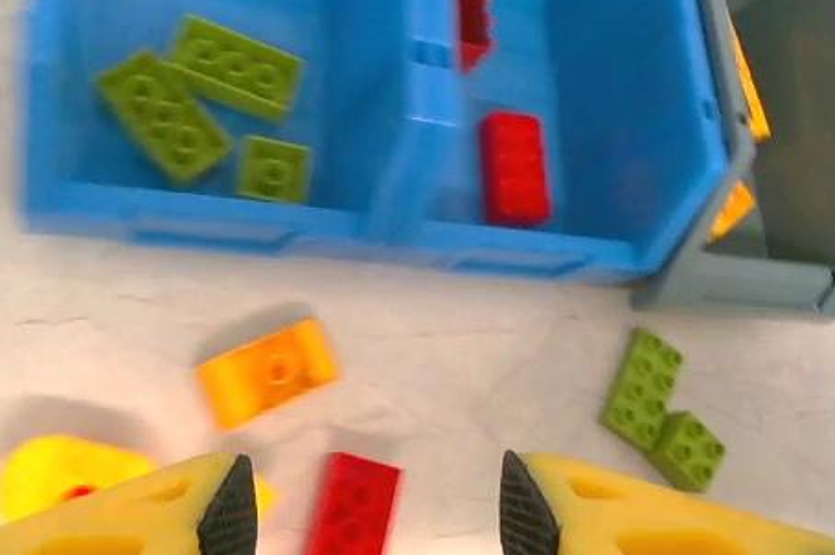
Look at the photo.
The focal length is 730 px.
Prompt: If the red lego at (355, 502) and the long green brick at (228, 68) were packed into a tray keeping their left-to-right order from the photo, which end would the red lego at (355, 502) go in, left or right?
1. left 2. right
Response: 2

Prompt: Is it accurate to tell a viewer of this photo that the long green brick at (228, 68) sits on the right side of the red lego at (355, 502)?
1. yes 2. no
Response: 2

